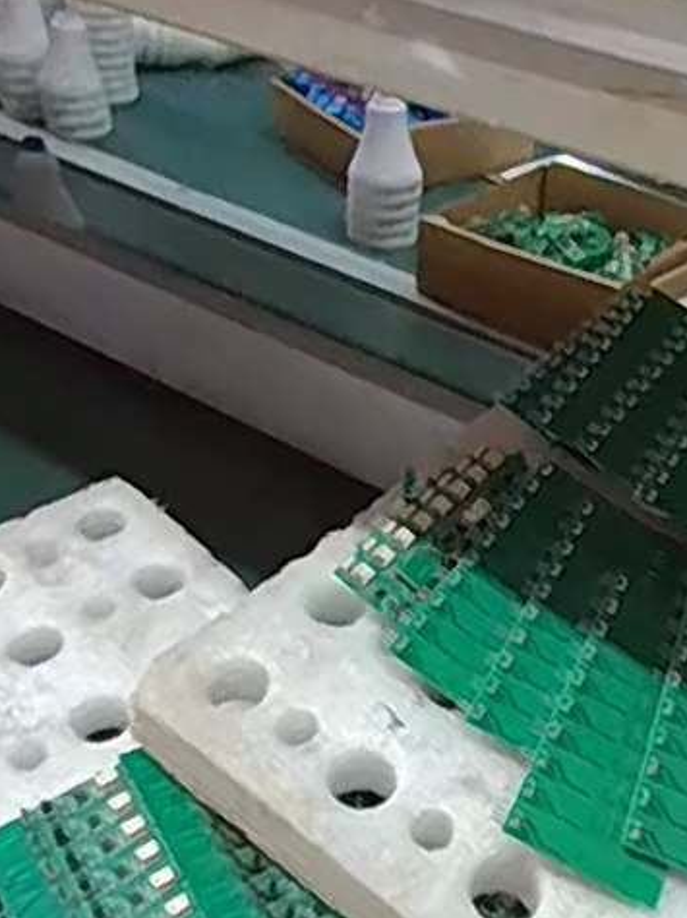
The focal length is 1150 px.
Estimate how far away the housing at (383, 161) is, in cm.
105.0
